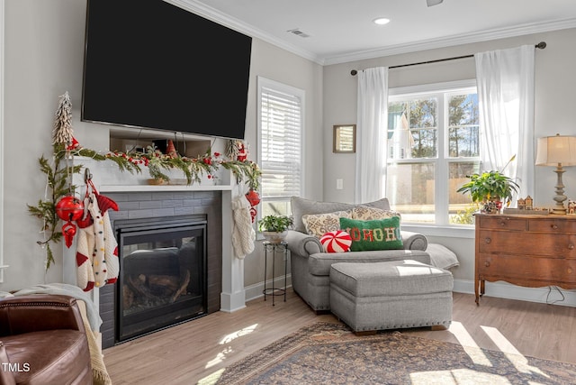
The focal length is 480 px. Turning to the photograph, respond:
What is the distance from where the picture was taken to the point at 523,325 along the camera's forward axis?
374cm

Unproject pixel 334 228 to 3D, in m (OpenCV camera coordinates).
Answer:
(0.44, 0.34, 4.52)

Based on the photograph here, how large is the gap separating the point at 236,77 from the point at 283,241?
1556 millimetres

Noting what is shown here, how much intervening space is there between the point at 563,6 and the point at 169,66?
128 inches

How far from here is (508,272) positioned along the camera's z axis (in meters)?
4.17

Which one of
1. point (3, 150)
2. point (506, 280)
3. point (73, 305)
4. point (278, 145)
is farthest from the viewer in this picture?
point (278, 145)

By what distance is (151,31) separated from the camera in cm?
330

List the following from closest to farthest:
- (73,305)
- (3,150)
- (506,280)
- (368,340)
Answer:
(73,305)
(3,150)
(368,340)
(506,280)

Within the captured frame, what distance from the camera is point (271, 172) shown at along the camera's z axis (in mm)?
4879

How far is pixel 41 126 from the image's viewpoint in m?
2.88

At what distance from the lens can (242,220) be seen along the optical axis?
4078 mm

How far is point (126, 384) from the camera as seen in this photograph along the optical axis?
104 inches

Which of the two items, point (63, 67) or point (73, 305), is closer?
point (73, 305)

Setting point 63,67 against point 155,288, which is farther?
point 155,288

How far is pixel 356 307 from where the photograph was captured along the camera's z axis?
134 inches

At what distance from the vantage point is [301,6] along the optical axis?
3.97 metres

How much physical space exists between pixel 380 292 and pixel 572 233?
1785mm

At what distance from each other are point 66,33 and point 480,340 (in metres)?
3.45

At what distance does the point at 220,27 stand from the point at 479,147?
281 cm

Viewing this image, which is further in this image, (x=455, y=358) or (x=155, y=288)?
(x=155, y=288)

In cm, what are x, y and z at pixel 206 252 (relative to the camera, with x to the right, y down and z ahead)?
(-69, 51, 403)

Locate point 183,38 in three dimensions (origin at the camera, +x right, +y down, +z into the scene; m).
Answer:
(-0.78, -1.14, 3.54)

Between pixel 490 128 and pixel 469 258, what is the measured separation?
130 centimetres
